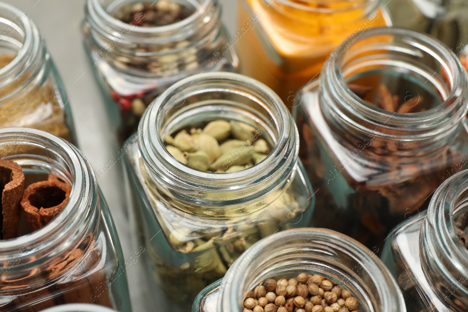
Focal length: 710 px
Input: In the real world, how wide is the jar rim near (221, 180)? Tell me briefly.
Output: Something like 1.7in.
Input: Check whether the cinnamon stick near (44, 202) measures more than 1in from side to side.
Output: No.
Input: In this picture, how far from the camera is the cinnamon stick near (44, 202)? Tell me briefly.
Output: About 7.5in.
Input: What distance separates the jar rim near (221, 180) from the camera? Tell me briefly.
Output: Around 7.0in.
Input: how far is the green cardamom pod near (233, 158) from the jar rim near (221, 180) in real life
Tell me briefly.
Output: ~1.0in
